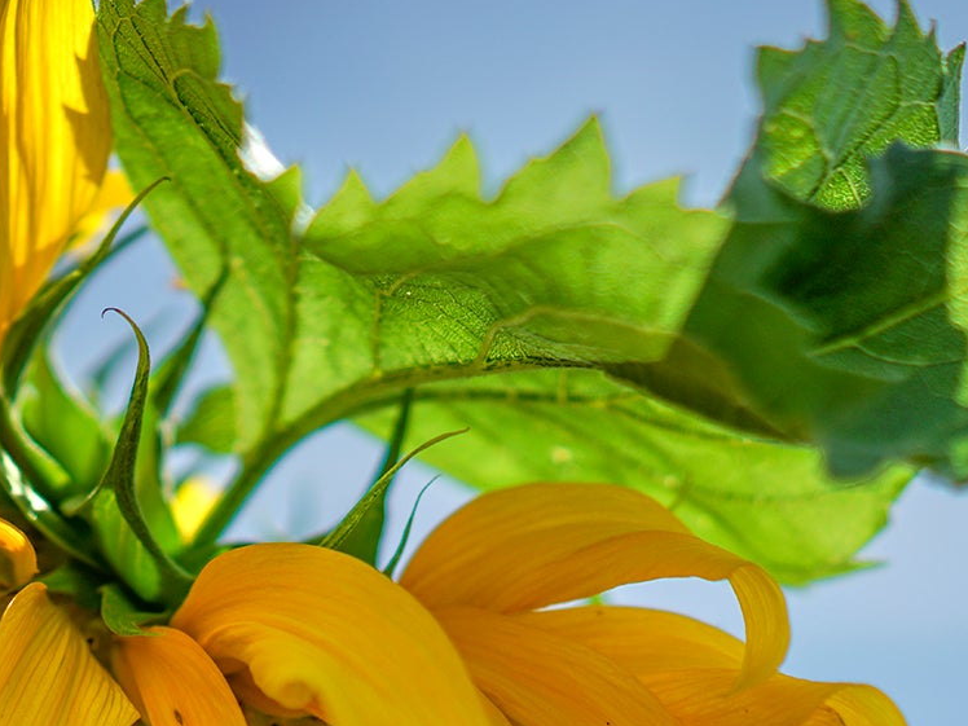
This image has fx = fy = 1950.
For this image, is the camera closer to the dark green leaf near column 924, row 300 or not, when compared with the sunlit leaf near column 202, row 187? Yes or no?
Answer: Yes
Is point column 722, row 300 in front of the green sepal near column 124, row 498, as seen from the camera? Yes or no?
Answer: Yes
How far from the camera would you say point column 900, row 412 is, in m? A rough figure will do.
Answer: 0.22 m
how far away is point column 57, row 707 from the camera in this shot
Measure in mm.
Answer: 254 mm
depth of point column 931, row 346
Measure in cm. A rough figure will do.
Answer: 23 cm
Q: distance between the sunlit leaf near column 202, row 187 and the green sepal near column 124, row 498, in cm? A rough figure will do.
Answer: 5 cm
